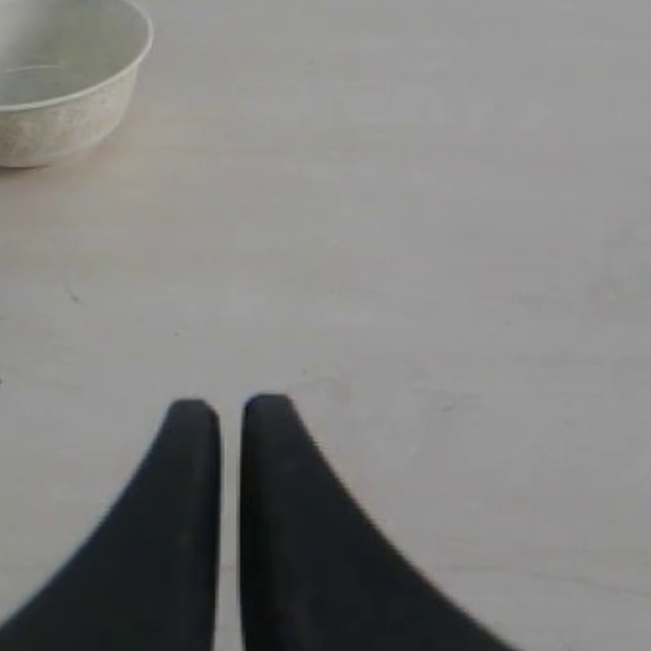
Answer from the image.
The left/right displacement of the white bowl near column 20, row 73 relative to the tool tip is one hundred eight millimetres to the left.
